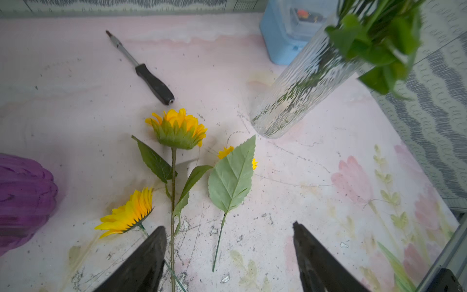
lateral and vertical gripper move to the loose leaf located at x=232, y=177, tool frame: 0.4 centimeters right / 6.9 centimeters down.
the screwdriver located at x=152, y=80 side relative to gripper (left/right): Left.
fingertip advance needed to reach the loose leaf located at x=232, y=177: 13.7 centimeters.
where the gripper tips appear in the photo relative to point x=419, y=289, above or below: Above.
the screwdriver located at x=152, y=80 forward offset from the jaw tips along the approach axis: 24.3 centimeters.
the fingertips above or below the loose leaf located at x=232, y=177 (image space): Below.
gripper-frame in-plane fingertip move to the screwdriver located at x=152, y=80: 13.8 centimeters left / 4.8 centimeters up.
